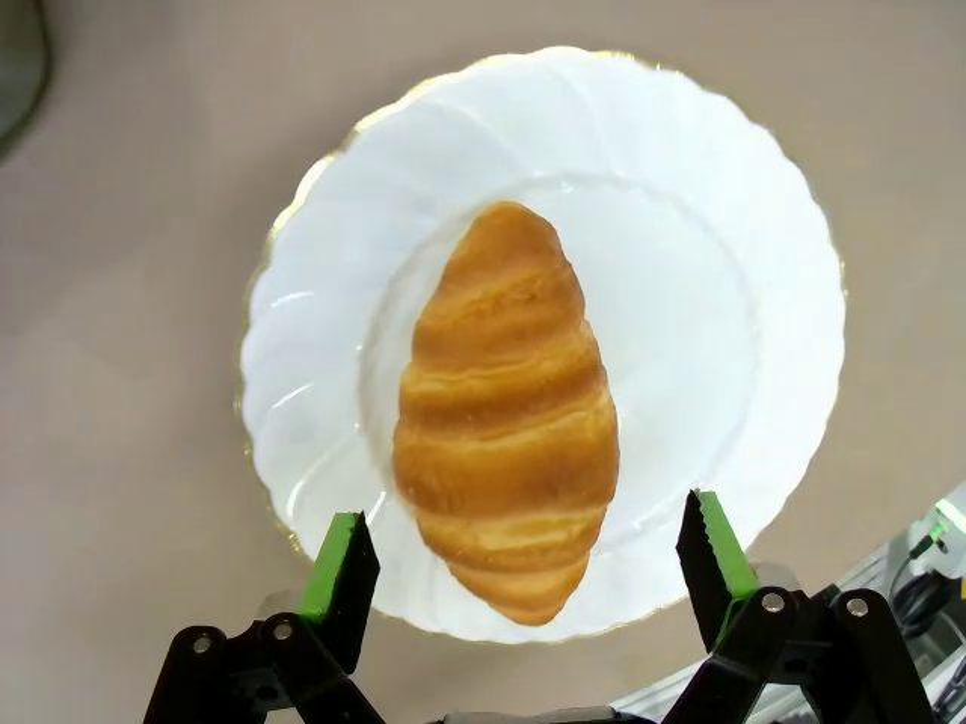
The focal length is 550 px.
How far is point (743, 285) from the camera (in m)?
0.181
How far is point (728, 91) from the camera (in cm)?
16.5
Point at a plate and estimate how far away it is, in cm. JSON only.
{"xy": [692, 230], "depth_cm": 17.2}
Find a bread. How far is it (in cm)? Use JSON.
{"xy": [504, 444], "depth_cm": 14.5}
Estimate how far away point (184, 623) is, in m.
0.208
